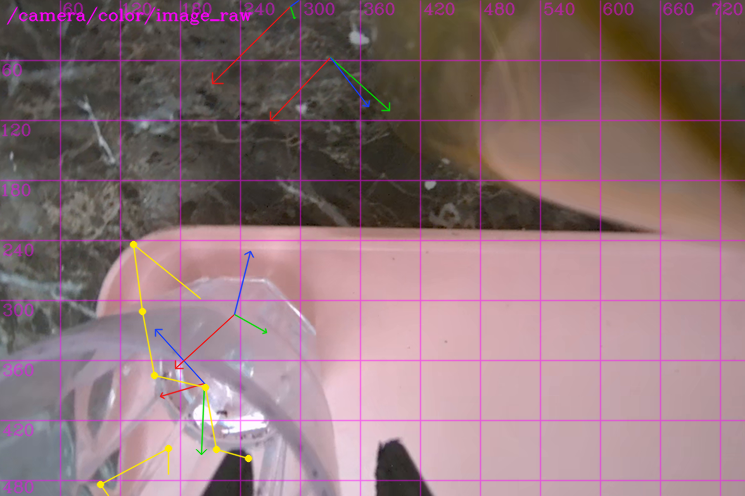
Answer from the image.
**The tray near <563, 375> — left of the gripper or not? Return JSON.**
{"value": false}

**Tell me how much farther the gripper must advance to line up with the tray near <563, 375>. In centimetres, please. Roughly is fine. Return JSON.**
{"value_cm": 6}

